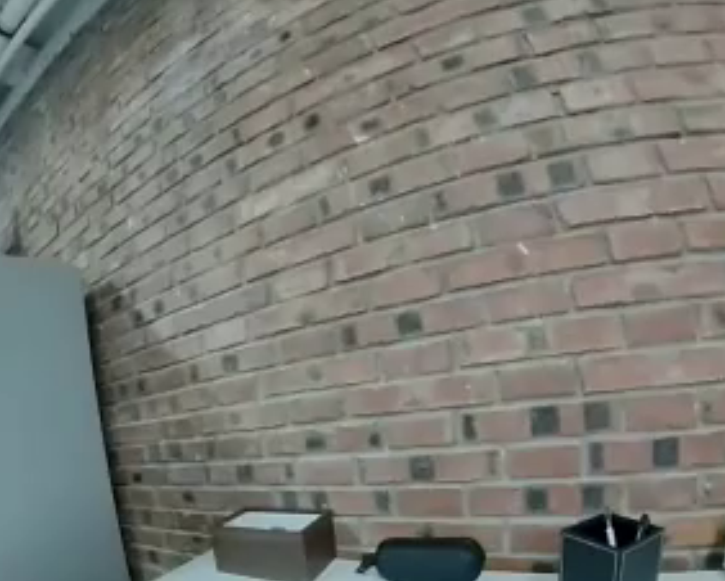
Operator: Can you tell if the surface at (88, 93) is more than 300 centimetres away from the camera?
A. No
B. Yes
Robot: A
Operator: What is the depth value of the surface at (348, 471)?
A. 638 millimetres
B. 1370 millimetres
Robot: A
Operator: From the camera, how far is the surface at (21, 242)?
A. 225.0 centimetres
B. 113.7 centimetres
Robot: B
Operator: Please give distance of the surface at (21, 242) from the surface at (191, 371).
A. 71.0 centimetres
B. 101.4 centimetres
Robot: B
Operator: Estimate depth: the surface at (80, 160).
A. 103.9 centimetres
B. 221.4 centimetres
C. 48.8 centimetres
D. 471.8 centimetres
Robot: A
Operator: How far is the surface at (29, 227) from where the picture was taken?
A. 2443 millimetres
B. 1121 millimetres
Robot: B
